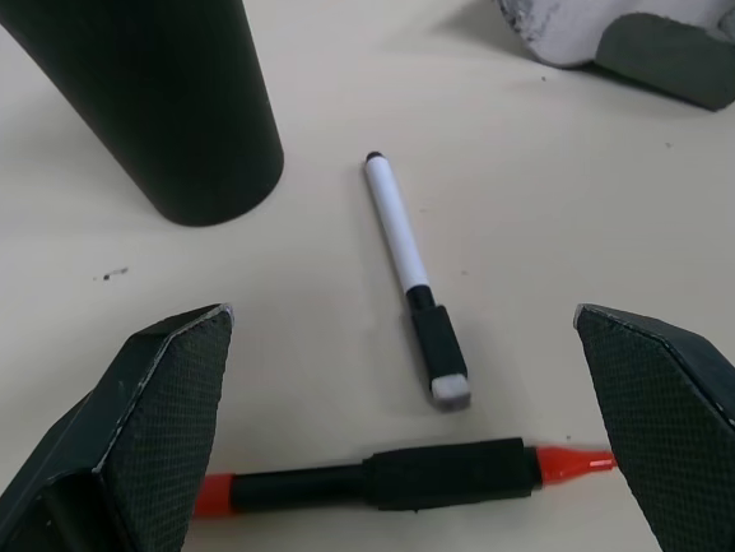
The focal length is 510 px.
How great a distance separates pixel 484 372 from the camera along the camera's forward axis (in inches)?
5.97

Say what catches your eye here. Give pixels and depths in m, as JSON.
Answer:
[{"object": "red-tipped marker", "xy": [396, 478], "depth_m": 0.130}]

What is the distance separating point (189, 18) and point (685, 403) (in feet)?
0.507

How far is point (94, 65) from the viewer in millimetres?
150

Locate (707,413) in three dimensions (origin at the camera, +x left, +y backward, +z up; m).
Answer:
(-0.043, -0.064, -0.017)

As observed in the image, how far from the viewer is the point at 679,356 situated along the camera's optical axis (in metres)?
0.072

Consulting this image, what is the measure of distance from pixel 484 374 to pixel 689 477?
84 millimetres

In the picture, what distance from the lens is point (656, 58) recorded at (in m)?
0.208

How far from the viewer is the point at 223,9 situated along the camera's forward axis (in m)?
0.157

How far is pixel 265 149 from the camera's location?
0.201 meters

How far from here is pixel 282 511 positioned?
0.136 meters

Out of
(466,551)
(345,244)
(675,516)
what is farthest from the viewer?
(345,244)

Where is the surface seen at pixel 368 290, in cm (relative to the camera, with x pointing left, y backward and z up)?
(0.0, -17.5, -0.5)

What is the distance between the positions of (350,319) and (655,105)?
0.157m

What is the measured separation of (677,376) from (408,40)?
0.235 metres

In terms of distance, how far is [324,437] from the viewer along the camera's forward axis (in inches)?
5.76

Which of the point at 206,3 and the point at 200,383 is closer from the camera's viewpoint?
the point at 200,383

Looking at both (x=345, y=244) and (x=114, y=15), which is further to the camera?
(x=345, y=244)
